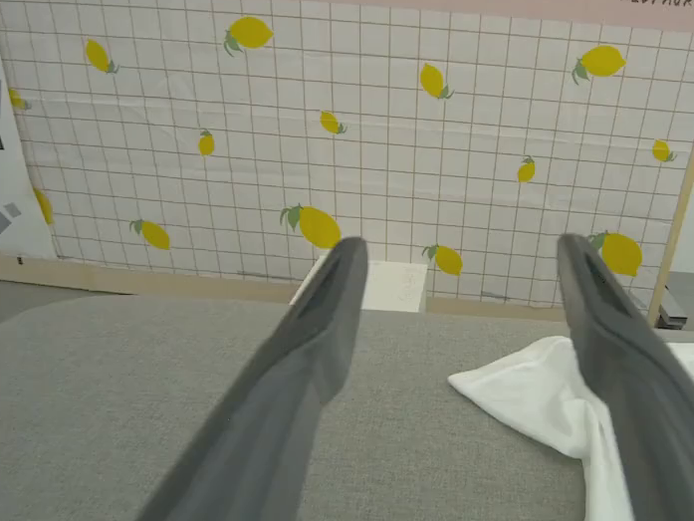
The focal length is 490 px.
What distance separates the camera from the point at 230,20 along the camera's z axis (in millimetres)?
852

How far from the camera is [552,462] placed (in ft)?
1.004

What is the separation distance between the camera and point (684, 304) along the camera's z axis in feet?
3.463

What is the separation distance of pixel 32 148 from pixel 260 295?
52.6cm

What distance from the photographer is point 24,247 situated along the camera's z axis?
1.200 m

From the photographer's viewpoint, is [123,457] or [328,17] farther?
[328,17]

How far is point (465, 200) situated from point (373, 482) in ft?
2.236

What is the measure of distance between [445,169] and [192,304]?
0.541 meters

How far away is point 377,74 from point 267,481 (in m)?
0.845

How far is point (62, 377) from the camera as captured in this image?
1.405ft

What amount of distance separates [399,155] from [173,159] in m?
0.440

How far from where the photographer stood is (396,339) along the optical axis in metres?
0.436

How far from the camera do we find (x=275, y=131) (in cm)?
93.3

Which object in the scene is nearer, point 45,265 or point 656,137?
point 656,137

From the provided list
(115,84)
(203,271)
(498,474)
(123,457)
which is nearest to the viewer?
(498,474)

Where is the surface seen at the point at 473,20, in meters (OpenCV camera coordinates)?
(0.203, -0.396, 0.755)

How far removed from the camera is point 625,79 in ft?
2.411

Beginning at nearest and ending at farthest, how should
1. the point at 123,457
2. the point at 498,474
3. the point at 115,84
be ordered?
the point at 498,474 → the point at 123,457 → the point at 115,84

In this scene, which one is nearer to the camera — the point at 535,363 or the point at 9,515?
the point at 9,515

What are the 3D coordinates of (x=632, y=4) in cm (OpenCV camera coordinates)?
(45.1, -41.1, 68.2)

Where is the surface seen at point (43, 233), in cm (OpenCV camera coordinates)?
(-63.9, -6.2, 116.8)

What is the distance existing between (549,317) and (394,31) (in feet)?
2.105

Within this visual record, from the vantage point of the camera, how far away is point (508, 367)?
0.377 metres
